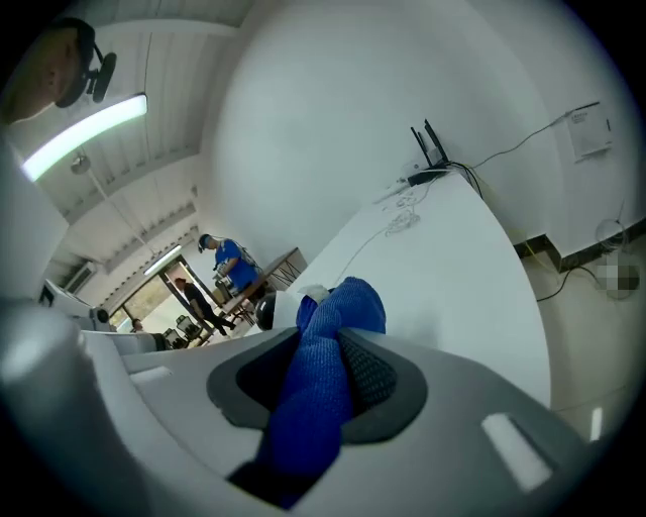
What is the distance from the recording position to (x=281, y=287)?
2.36 m

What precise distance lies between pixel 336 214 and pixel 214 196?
213.0cm

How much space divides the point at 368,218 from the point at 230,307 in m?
1.40

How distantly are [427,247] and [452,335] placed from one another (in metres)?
0.17

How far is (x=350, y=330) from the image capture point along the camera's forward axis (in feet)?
0.32

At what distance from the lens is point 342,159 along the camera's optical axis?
89.2cm

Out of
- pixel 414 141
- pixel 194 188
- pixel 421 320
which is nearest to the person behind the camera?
pixel 421 320

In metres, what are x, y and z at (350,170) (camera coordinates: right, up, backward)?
(0.184, 0.556, -0.912)

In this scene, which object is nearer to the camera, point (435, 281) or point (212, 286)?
point (435, 281)

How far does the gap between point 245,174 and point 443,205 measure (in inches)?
68.46

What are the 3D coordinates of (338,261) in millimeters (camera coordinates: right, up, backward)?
(49, -18, -468)

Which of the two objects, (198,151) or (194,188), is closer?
(198,151)

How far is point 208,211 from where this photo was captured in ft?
8.26

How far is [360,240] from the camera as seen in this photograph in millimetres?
485

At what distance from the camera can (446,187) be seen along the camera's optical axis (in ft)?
1.23

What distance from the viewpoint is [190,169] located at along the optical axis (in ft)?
5.96

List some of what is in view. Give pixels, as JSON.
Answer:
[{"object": "cloth", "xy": [321, 374]}]

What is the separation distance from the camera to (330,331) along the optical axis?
101mm
